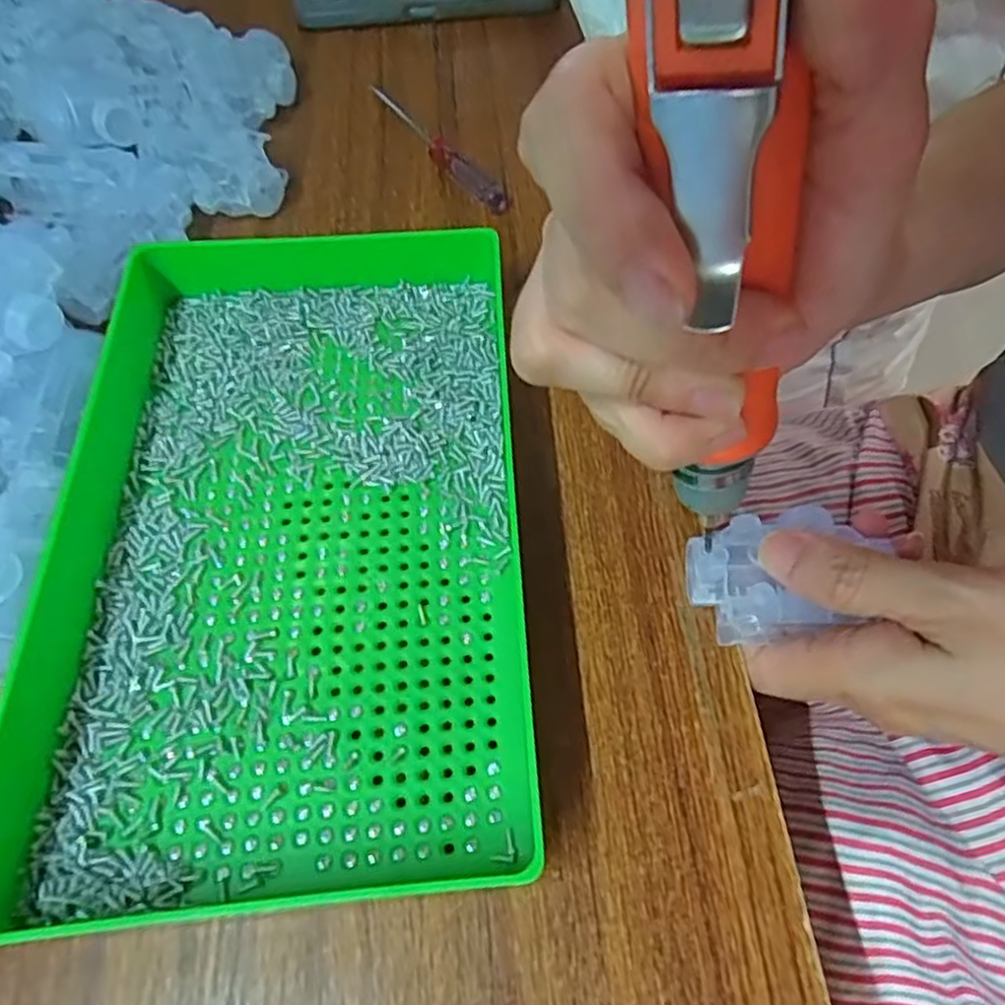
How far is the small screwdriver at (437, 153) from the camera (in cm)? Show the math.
Opposite edges: (371, 92), (508, 206)
Real size across the line of sight ≈ 9.6 cm
Size in pixels = √((508 - 371)² + (206 - 92)²) = 178 px
Focal length ≈ 730 px
Depth = focal length × real size / size in pixels = 730 × 9.6 / 178 = 39.4 cm
